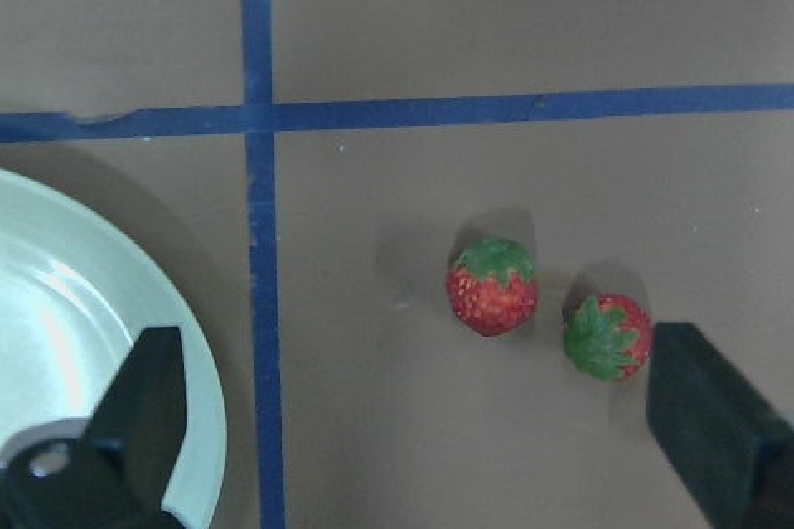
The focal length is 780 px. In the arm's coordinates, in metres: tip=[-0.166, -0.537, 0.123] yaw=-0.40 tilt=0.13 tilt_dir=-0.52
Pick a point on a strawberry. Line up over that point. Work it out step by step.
Strawberry: at (491, 286)
Going straight down, the gripper lands at: (355, 192)
Error right in the picture ≈ 0.043 m
Error up in the picture ≈ -0.027 m
Picture right, in the arm's axes = (cos(yaw), sin(yaw)) = (cos(-0.40), sin(-0.40)) = (0.921, -0.389)
Picture up, in the arm's axes = (-sin(yaw), cos(yaw)) = (0.389, 0.921)
Move = error right × picture right + error up × picture up = 0.043 × (0.921, -0.389) + (-0.027) × (0.389, 0.921) = (0.029, -0.042) m
New position = tip + move = (-0.166, -0.537) + (0.029, -0.042) = (-0.137, -0.579) m
Length of the move = √(0.029² + (-0.042)²) = 0.051 m
Lined up to begin with (within 0.02 m)? 0.051 ≥ 0.02, so no
